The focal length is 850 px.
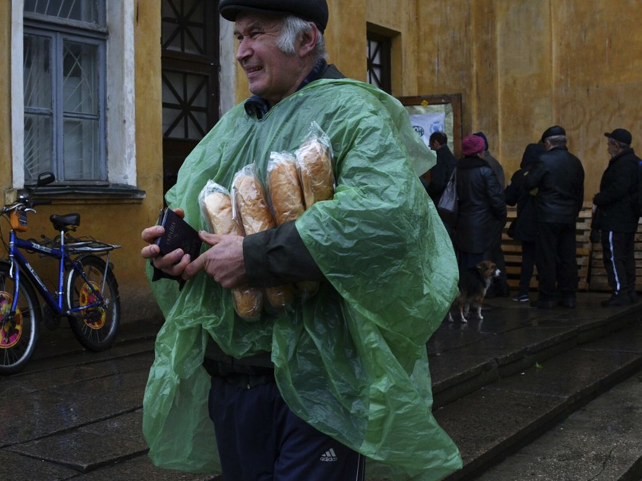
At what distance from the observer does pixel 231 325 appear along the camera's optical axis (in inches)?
87.8

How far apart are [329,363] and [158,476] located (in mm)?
1844

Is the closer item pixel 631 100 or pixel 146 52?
pixel 146 52

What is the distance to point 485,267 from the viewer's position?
335 inches

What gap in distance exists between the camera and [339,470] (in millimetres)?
2154

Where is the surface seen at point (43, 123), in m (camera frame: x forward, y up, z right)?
(7.20, 1.00, -2.36)

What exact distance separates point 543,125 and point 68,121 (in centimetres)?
782

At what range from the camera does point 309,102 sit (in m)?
2.28

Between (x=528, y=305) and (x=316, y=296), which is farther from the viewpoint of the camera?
(x=528, y=305)

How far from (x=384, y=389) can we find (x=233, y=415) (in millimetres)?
459

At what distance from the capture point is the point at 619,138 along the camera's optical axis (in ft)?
31.3

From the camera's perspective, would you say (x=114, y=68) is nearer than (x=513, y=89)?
Yes

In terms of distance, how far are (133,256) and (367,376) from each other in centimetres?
576

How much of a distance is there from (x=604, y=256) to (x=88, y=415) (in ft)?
22.7

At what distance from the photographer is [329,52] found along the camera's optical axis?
33.5 feet

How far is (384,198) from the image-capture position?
6.75ft

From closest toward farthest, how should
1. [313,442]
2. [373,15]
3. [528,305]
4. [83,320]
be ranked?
[313,442]
[83,320]
[528,305]
[373,15]

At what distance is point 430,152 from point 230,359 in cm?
88

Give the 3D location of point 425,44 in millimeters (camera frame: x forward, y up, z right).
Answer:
(13144, 3019, 1603)

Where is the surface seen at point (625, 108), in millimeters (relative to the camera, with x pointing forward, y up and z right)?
(12424, 1900, 4385)

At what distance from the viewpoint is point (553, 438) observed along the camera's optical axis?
539 cm

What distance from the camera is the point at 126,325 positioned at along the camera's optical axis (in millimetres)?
7540

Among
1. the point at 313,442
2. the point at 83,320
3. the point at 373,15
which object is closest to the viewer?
the point at 313,442
